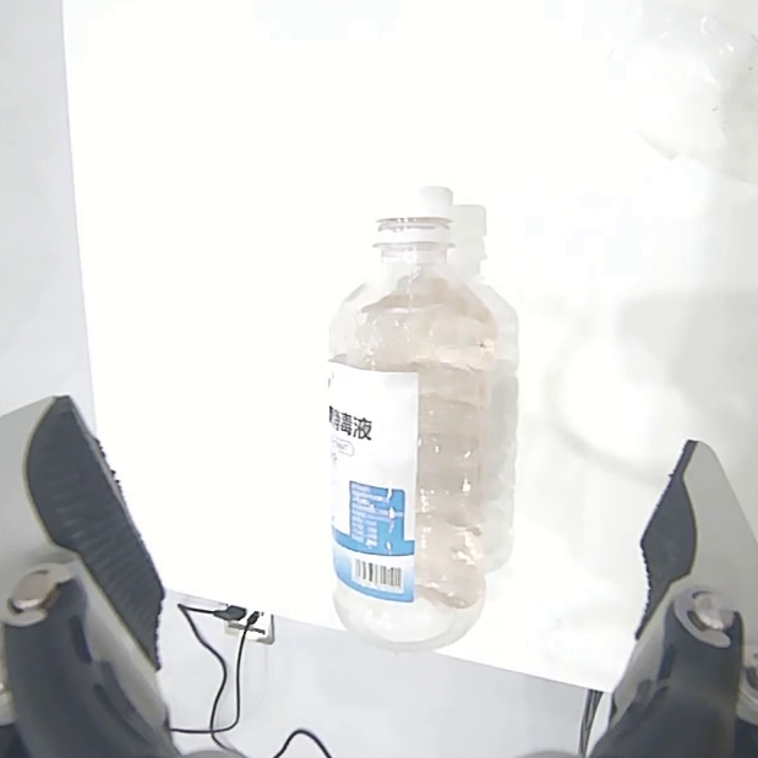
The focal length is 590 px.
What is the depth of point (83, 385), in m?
1.13
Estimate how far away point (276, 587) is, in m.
0.33
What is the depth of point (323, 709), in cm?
110.7
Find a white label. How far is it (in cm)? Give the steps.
Pixel: (372, 410)
Edges: (373, 371), (373, 596)
Span in pixels = 596 - 371 = 225 px
Physical span ~ 8.7 cm
Distance = focal length * physical span / span in pixels = 590 * 8.7 / 225 = 22.8 cm
